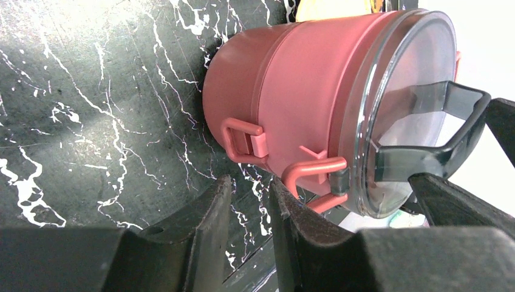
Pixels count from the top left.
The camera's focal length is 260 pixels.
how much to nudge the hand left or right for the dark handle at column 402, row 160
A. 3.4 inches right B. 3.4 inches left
A
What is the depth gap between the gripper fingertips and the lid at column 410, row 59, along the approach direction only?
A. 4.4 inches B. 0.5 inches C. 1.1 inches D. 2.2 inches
D
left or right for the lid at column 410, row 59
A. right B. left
A
